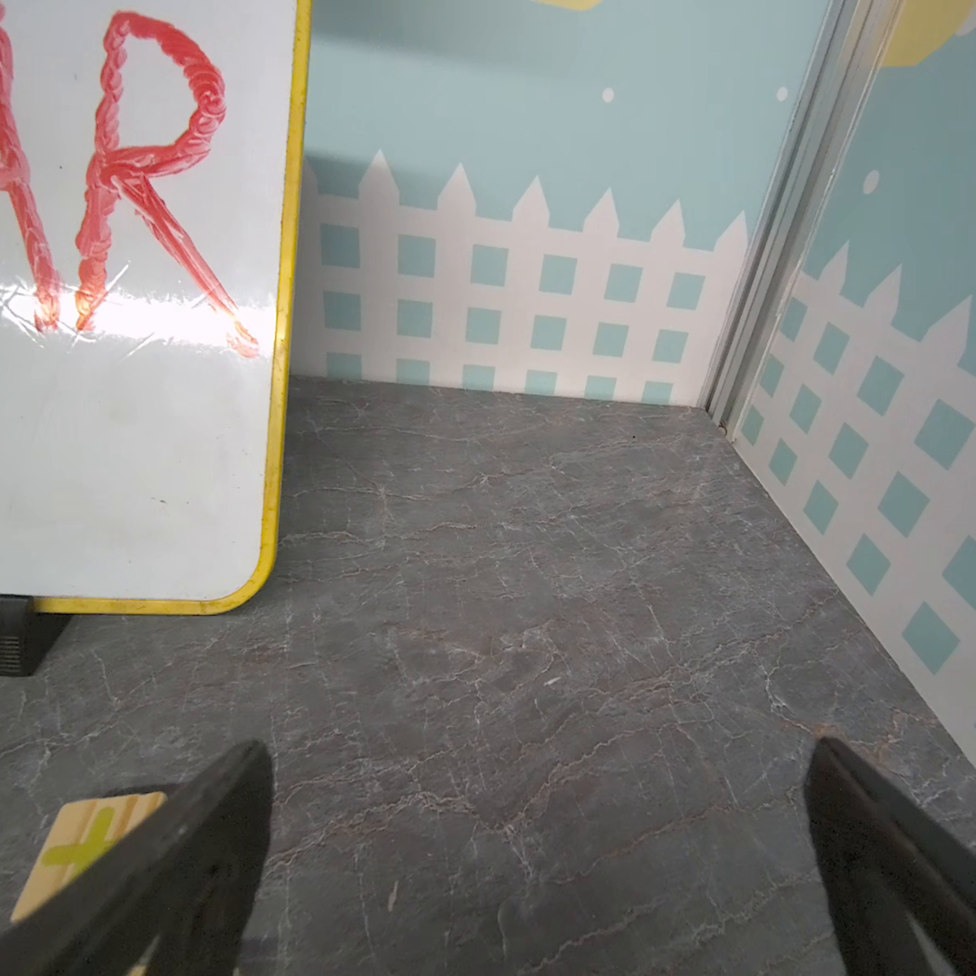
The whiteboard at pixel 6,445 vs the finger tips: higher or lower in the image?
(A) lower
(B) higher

B

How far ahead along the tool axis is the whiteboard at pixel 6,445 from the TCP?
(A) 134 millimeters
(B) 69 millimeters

A

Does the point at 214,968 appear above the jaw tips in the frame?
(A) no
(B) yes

A

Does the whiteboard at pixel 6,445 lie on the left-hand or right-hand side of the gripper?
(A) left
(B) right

A

